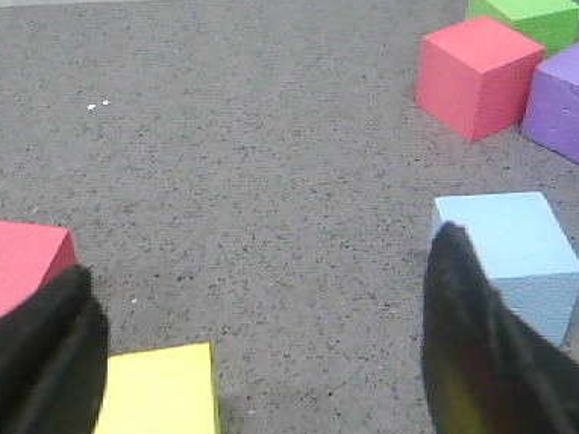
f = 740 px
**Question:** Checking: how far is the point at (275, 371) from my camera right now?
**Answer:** About 39.8 cm

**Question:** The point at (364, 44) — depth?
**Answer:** About 64.6 cm

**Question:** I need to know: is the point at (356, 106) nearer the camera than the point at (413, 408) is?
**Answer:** No

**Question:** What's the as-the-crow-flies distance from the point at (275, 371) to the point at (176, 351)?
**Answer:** About 8.0 cm

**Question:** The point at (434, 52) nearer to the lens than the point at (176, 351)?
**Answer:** No

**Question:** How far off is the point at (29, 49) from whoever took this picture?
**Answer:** About 65.1 cm

